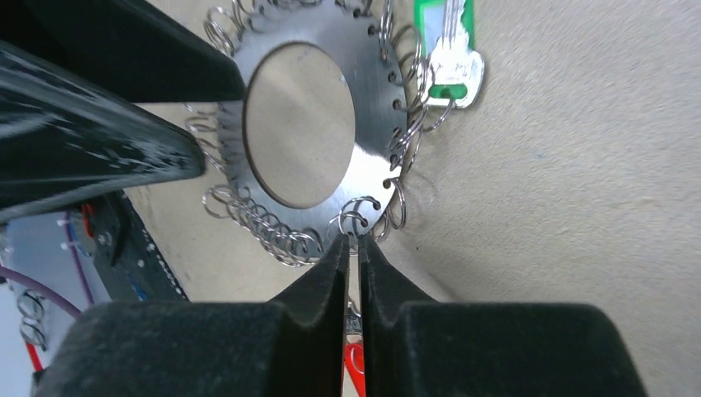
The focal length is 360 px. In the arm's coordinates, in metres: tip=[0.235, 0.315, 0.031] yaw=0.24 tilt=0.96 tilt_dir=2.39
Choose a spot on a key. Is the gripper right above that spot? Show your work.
Key: at (456, 62)
Spot straight below the gripper: (383, 231)
Offset right in the picture ≈ 0.034 m
Offset up in the picture ≈ 0.069 m
Picture right, in the arm's axes = (cos(yaw), sin(yaw)) = (cos(0.24), sin(0.24)) = (0.971, 0.238)
Picture up, in the arm's axes = (-sin(yaw), cos(yaw)) = (-0.238, 0.971)
Move = offset right × picture right + offset up × picture up = 0.034 × (0.971, 0.238) + 0.069 × (-0.238, 0.971) = (0.017, 0.075) m
New position = tip + move = (0.235, 0.315) + (0.017, 0.075) = (0.252, 0.390) m
Length of the move = √(0.017² + 0.075²) = 0.077 m
Lined up (within 0.02 m)? 0.077 ≥ 0.02, so no
